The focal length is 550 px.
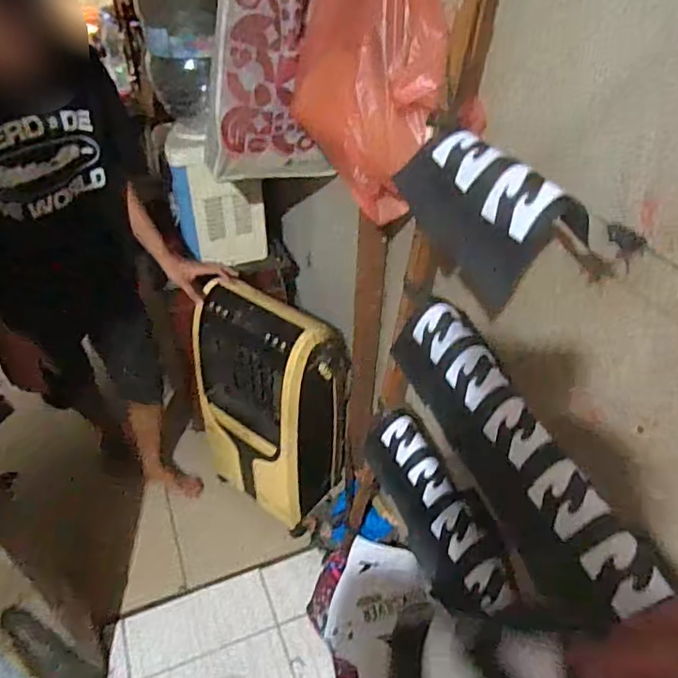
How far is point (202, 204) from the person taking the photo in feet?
5.159

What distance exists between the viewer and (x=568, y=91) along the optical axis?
65.4cm

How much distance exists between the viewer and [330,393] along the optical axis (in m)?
1.518

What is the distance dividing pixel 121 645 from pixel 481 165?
5.169ft

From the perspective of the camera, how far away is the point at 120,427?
1.783 meters

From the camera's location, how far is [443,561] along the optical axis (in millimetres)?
922

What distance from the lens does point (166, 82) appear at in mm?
1478

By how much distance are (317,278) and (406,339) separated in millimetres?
985

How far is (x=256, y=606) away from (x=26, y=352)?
0.978 meters

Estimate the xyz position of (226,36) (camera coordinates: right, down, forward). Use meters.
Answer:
(-0.219, -0.585, 1.088)

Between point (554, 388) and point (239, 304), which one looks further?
point (239, 304)

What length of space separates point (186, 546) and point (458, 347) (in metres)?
1.327

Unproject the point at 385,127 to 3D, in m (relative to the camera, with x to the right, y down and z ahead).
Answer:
(0.072, -0.327, 0.870)

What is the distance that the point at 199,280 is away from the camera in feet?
4.757

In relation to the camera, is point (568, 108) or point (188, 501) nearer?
point (568, 108)

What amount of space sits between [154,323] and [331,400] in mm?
578

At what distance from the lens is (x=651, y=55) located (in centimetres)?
55.5

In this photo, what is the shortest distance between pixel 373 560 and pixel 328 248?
3.082 feet

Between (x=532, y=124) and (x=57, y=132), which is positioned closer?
(x=532, y=124)

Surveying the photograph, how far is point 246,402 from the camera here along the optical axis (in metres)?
1.554

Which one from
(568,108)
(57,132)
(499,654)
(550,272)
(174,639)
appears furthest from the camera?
(174,639)

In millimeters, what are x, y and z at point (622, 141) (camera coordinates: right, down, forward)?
(299, -209, 599)

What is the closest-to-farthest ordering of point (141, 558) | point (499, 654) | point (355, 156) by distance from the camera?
point (499, 654) < point (355, 156) < point (141, 558)
